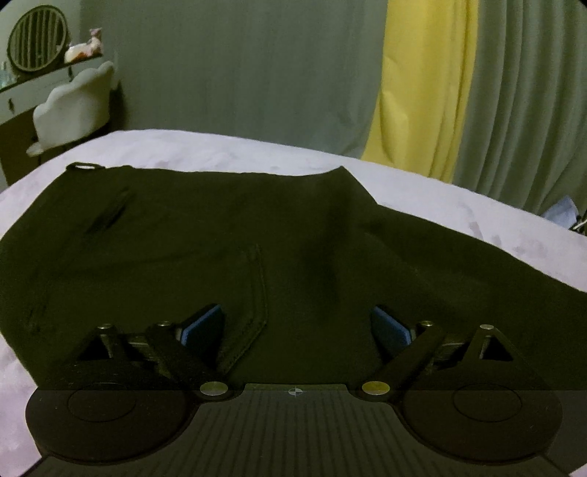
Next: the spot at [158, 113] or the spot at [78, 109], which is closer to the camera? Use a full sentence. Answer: Of the spot at [158, 113] and the spot at [78, 109], the one in front from the camera's view is the spot at [78, 109].
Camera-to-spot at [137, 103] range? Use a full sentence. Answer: The spot at [137, 103] has a depth from the camera of 109.4 cm.
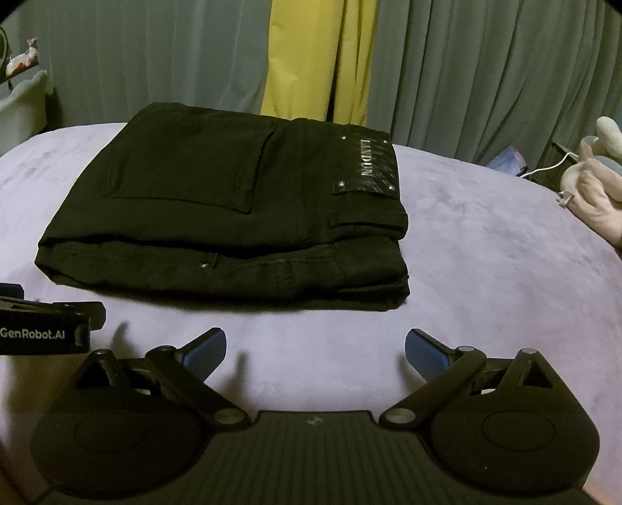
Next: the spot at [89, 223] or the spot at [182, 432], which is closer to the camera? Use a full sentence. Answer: Of the spot at [89, 223] and the spot at [182, 432], the one in front from the camera's view is the spot at [182, 432].
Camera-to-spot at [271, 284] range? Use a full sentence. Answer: The spot at [271, 284] has a depth from the camera of 16.4 cm.
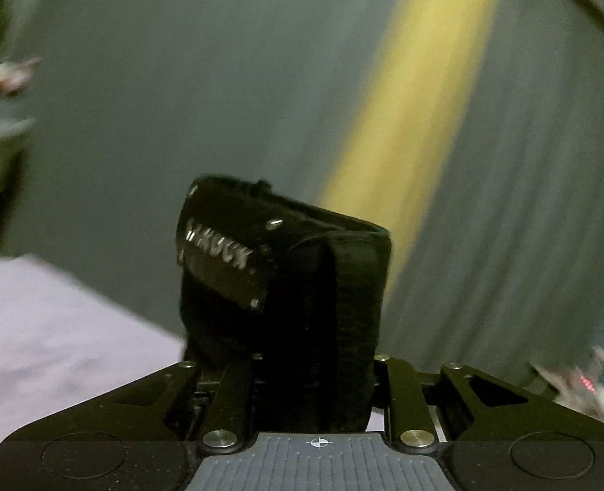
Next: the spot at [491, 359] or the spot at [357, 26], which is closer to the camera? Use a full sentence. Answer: Of the spot at [491, 359] and the spot at [357, 26], the one in front from the camera's view is the spot at [357, 26].
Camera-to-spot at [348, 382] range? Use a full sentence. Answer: The spot at [348, 382] has a depth from the camera of 9.0 cm.
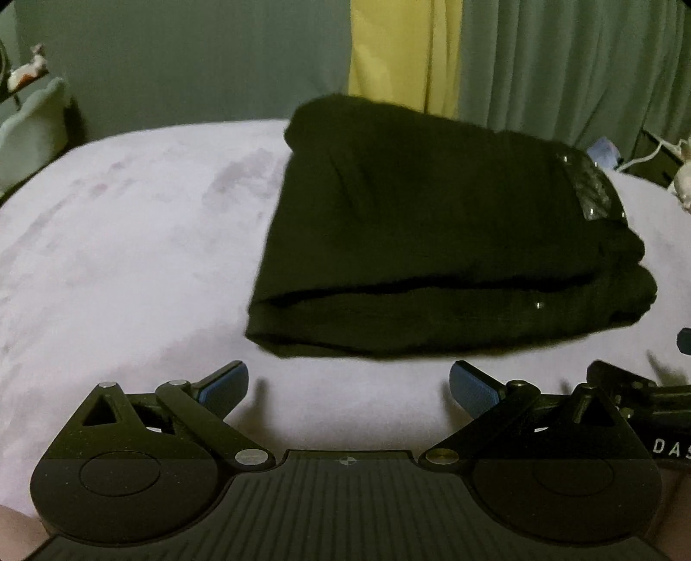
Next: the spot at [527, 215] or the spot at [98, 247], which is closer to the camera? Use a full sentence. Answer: Of the spot at [527, 215] and the spot at [98, 247], the one in front from the camera's view is the spot at [527, 215].
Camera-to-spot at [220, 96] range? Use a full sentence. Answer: The spot at [220, 96] has a depth from the camera of 91.9 cm.
